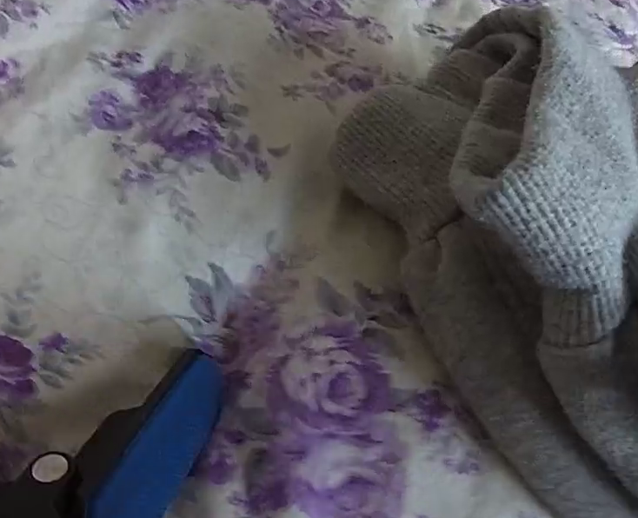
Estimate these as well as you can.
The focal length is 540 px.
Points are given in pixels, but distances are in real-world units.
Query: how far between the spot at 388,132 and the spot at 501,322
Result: 6.1 centimetres
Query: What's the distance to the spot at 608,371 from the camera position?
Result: 10.4 centimetres
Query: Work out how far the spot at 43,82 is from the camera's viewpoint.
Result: 13.9 centimetres
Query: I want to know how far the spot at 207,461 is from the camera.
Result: 10.6 centimetres
